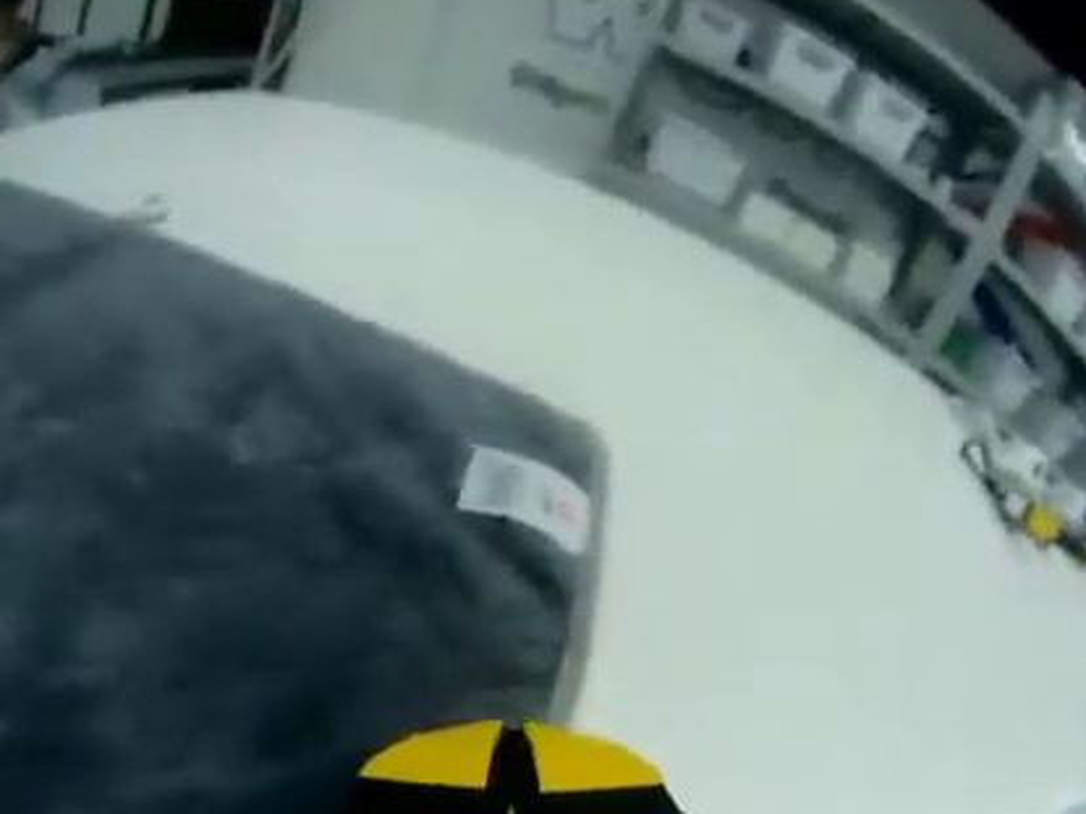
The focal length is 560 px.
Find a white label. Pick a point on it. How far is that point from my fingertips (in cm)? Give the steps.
Where the fingertips would meet: at (542, 698), depth ~ 12.8 cm
White label: at (503, 485), depth ~ 21.1 cm
Ahead = object depth - fingertip depth = 21.1 - 12.8 = 8.3 cm
Right of the fingertips ~ -0.8 cm
Down from the fingertips ~ -5.0 cm
Straight-line distance = sqrt(ahead**2 + right**2 + down**2) = sqrt(8.3**2 + (-0.8)**2 + (-5.0)**2) = 9.7 cm
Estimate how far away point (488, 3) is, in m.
1.909
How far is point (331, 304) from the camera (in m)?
0.282
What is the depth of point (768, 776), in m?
0.154
